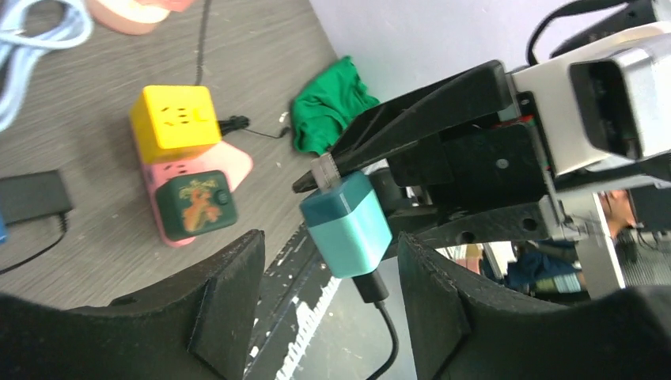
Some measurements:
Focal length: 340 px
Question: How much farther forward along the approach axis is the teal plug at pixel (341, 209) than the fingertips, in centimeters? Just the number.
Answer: 1.4

